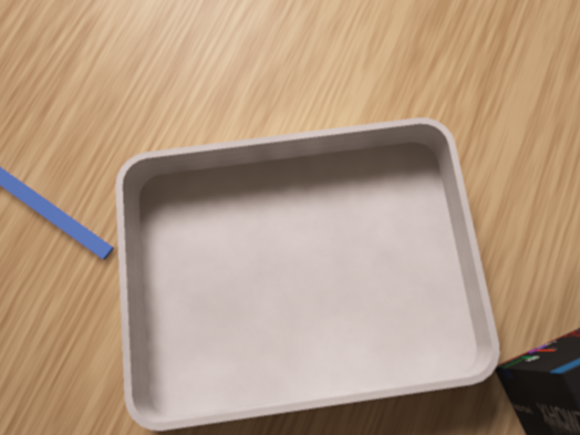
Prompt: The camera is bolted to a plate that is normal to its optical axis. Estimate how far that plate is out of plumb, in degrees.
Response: 74

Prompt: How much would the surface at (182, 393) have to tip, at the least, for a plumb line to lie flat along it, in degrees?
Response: 90

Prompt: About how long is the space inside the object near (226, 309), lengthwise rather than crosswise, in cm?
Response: 21.9

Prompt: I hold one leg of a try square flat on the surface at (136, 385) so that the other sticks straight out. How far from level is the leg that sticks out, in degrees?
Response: 1

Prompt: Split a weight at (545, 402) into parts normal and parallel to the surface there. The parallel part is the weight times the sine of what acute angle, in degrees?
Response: 90

